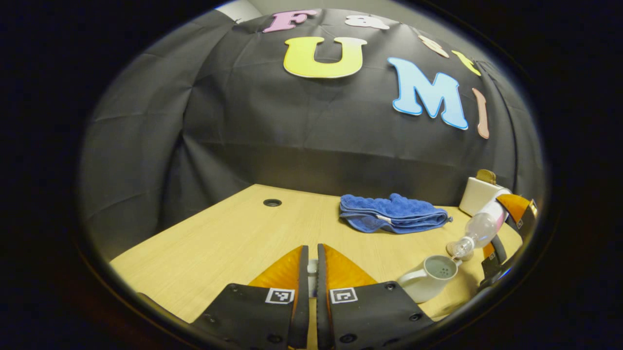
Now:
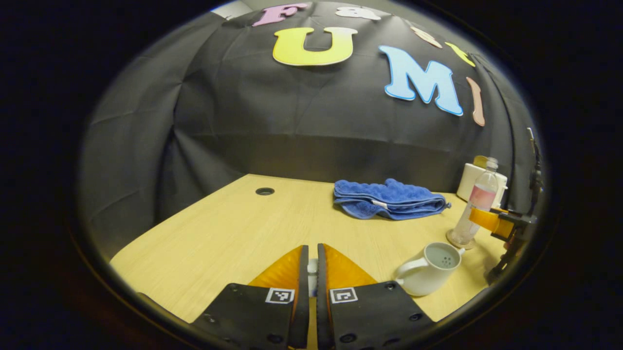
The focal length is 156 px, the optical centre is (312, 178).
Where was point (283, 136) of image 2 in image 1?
[291, 149]
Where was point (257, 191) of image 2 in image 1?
[264, 202]
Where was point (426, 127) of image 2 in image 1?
[431, 141]
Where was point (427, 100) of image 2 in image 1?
[433, 114]
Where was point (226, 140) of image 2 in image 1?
[234, 149]
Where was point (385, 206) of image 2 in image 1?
[389, 220]
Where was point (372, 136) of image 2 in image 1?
[379, 151]
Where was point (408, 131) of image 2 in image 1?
[414, 146]
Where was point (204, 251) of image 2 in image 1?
[212, 259]
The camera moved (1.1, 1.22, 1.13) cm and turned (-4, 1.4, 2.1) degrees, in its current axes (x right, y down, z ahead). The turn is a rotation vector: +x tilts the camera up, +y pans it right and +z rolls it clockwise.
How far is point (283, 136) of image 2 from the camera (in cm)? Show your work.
Match in image 1: (291, 149)
Lens distortion: too large to triangulate
Estimated depth ≈ 52.2 cm
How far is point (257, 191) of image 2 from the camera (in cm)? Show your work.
Match in image 1: (264, 202)
Lens distortion: small
With the camera's turn undone = (264, 202) rotated by (4, -1.4, -2.1) degrees = (261, 193)
Shift in x = 261 - 257 = 4 px, too small to triangulate
Estimated depth ≈ 46.6 cm
